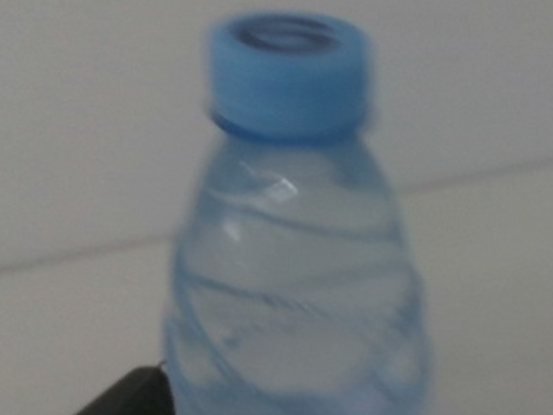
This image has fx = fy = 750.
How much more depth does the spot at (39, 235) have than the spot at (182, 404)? Approximately 8.9 centimetres.
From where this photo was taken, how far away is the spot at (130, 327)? Approximately 32.4 centimetres.
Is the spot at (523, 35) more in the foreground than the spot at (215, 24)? No.
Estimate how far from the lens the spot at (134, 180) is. Approximately 37.7 centimetres.
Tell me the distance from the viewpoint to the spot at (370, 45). Approximately 37.3 centimetres.
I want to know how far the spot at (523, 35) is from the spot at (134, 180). Approximately 21.7 centimetres.
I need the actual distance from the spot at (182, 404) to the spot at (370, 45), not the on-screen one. Approximately 19.3 centimetres.
